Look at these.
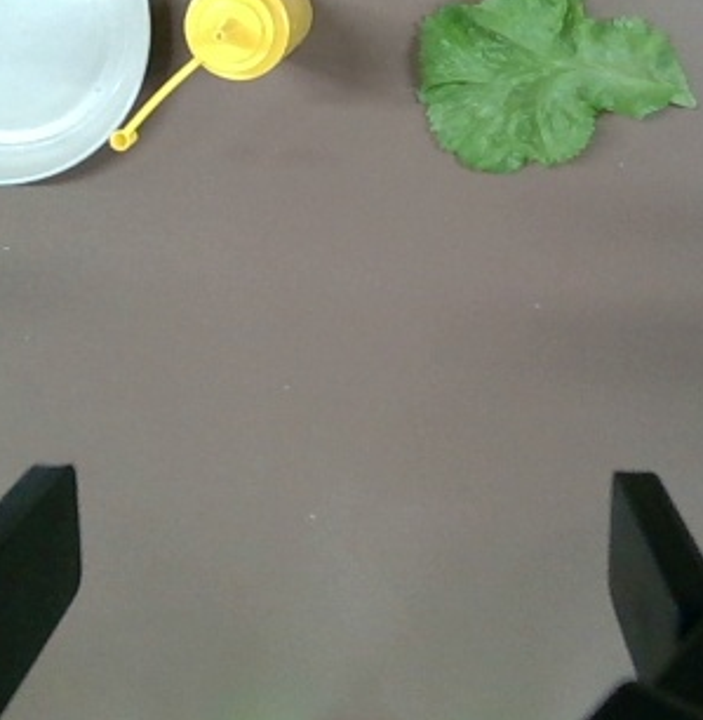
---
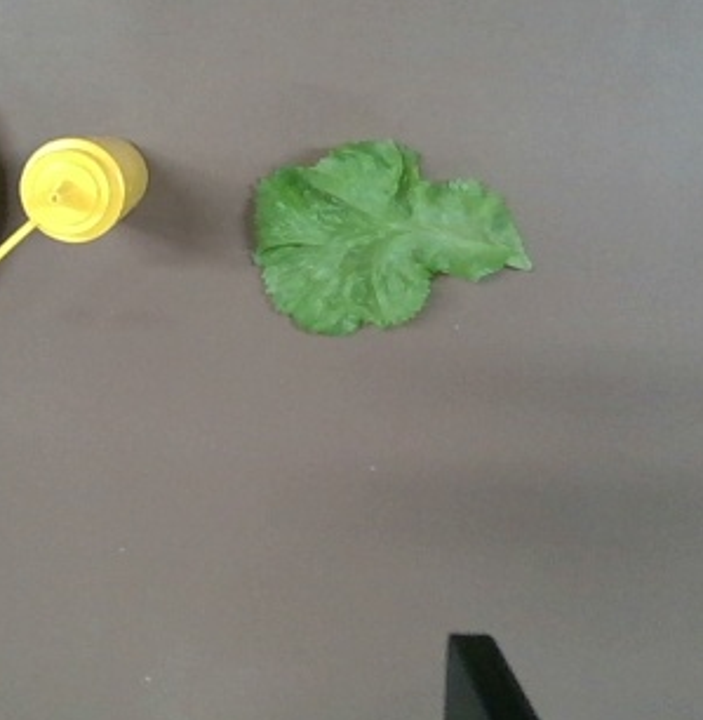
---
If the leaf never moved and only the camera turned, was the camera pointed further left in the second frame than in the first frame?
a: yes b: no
b: no
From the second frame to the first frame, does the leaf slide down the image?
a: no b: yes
a: no
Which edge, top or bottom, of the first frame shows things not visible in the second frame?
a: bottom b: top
a: bottom
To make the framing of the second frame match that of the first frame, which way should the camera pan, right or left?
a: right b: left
b: left
